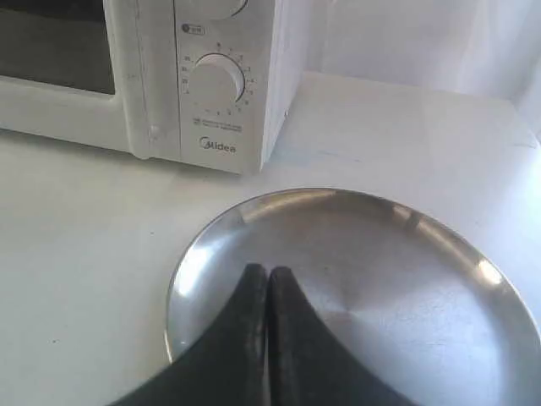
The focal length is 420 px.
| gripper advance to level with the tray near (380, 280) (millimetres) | 185 |
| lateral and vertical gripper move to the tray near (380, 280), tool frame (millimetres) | 92 right / 116 down |
